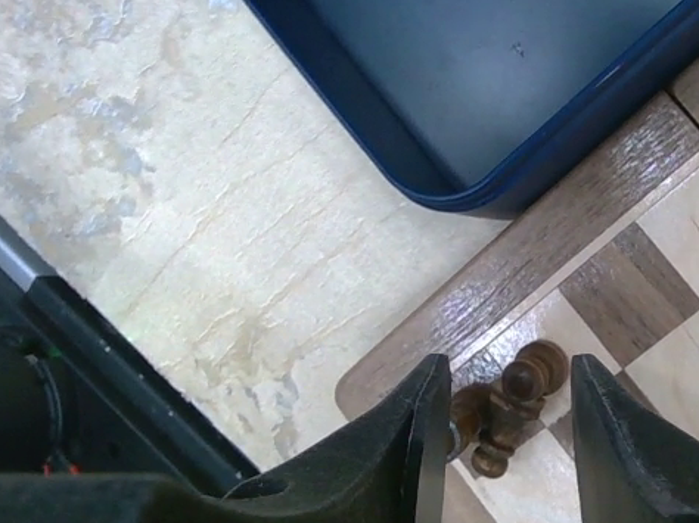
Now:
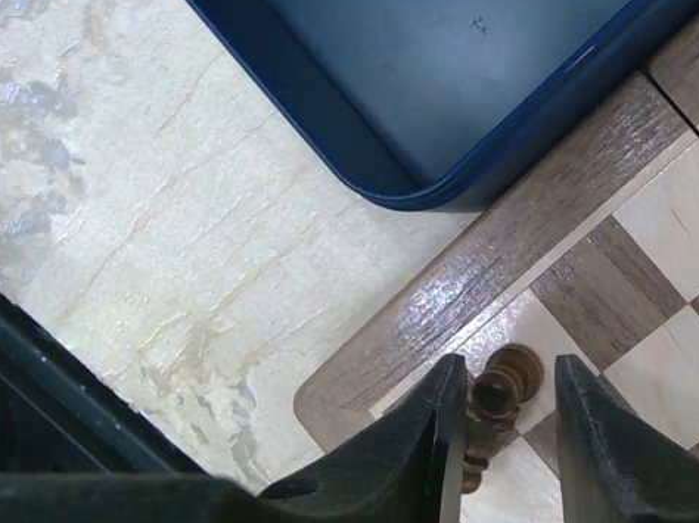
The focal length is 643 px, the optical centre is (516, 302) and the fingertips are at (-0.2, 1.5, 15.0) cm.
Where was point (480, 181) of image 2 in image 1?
[515, 186]
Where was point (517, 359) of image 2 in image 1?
[544, 353]
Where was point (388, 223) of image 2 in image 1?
[428, 229]
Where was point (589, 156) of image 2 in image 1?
[615, 168]
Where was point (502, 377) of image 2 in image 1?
[530, 367]
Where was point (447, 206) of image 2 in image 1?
[484, 210]
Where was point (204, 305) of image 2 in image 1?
[255, 302]
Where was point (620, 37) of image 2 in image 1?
[644, 58]
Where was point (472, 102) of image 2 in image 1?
[510, 117]
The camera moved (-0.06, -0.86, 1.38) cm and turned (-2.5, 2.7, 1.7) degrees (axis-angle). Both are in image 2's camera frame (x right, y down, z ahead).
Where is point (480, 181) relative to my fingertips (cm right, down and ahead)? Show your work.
Match in image 1: (515, 186)
Lens distortion: small
With the camera's turn undone = (515, 186) rotated by (2.5, -2.7, -1.7) degrees = (481, 157)
Parallax in y = 157 - 181 = -24 px
Pixels from centre = 157 - 302 = -145 px
Depth = (focal length × move down - pixels from centre × move ahead) / parallax = (643 × (-0.86) - (-145) × 1.38) / (-24) = (-552.98 - (-200.1)) / (-24) = -352.88 / (-24) = 14.7 cm
Right of the camera = (x - centre x) × depth / focal length = (480 - 516) × 14.7 / 643 = -0.8 cm
Down from the camera = (y - centre y) × depth / focal length = (181 - 302) × 14.7 / 643 = -2.8 cm
Offset = (right, down, depth) - fingertips = (-0.8, -2.8, 14.7) - (-0.2, 1.5, 15.0) = (-0.6, -4.3, -0.3) cm
Between the fingers? no
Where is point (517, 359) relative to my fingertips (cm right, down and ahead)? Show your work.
Match in image 1: (544, 353)
Lens distortion: small
With the camera's turn undone = (544, 353) rotated by (2.5, -2.7, -1.7) degrees = (515, 324)
Parallax in y = 324 - 359 = -35 px
Pixels from centre = 324 - 302 = 22 px
Depth = (focal length × move down - pixels from centre × move ahead) / parallax = (643 × (-0.86) - 22 × 1.38) / (-35) = (-552.98 - 30.36) / (-35) = -583.34 / (-35) = 16.7 cm
Right of the camera = (x - centre x) × depth / focal length = (517 - 516) × 16.7 / 643 = 0.0 cm
Down from the camera = (y - centre y) × depth / focal length = (359 - 302) × 16.7 / 643 = 1.5 cm
Offset = (right, down, depth) - fingertips = (0.0, 1.5, 16.7) - (-0.2, 1.5, 15.0) = (0.2, 0.0, 1.7) cm
Between the fingers? maybe
